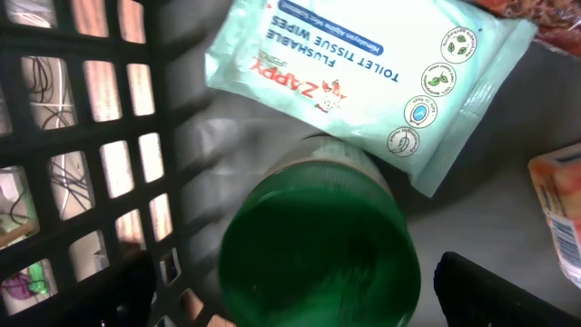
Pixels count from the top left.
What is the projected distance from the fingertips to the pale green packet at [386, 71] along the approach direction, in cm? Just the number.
6.3

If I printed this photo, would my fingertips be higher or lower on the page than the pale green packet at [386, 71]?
lower

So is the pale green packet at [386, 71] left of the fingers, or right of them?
right

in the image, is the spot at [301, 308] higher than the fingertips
no

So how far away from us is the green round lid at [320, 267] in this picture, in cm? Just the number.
9.2

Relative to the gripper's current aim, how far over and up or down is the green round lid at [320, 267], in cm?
right by 0.9, up by 0.3

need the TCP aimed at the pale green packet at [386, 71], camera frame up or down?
up

